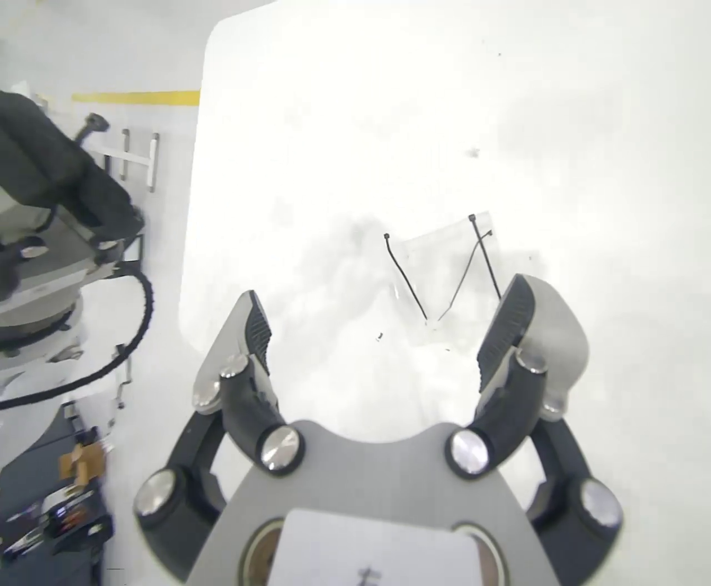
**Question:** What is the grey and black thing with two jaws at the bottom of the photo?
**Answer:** It is a robot gripper.

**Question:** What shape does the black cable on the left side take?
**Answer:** A curved arc

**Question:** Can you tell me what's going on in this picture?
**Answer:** An open two-fingered robot gripper is held over a white surface where a clear plastic piece and some thin dark strips lie, with other equipment off to the left.

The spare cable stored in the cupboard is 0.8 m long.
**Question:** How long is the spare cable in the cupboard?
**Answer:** The spare cable in the cupboard is 0.8 m long.

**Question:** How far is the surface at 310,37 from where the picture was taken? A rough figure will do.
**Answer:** 0.32 metres

